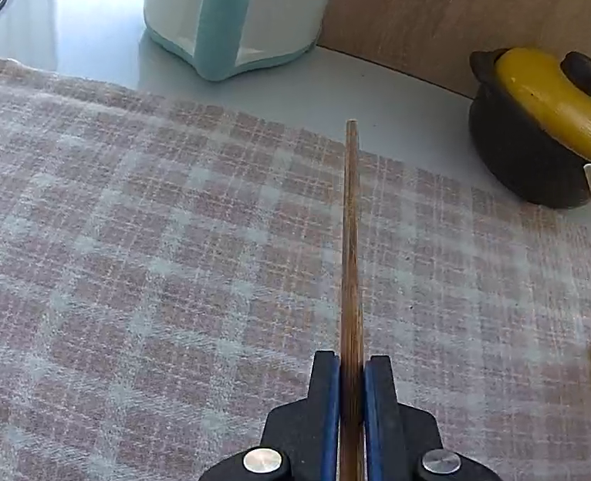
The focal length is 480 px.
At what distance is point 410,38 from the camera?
0.438 meters

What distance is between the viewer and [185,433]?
0.697ft

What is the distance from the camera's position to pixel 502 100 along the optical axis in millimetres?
344

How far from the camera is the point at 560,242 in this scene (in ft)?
1.194

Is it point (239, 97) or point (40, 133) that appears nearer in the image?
point (40, 133)

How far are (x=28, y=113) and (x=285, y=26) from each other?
0.713ft

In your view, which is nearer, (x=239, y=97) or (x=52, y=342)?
(x=52, y=342)

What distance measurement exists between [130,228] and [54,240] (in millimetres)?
48

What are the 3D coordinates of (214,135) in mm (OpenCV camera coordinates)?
(-60, -76, 337)

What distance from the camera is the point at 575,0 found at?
367mm

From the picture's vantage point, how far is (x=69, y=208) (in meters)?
0.272

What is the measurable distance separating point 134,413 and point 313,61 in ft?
1.161

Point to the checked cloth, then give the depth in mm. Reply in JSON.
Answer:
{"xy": [36, 254], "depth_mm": 248}

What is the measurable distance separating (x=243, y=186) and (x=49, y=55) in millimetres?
232

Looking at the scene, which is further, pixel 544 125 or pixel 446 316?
pixel 544 125

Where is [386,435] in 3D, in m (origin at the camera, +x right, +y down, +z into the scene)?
(0.018, 0.040, 0.089)

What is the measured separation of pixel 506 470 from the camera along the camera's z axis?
0.763 ft

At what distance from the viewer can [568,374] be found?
0.927 feet
